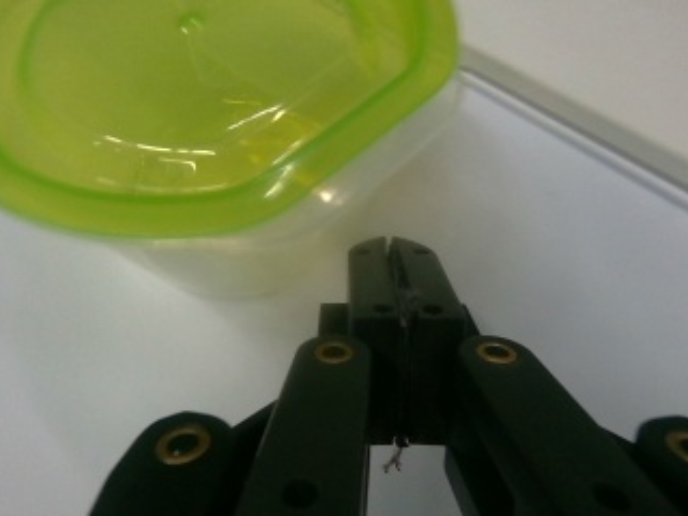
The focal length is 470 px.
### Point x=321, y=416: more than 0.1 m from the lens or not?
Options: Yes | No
No

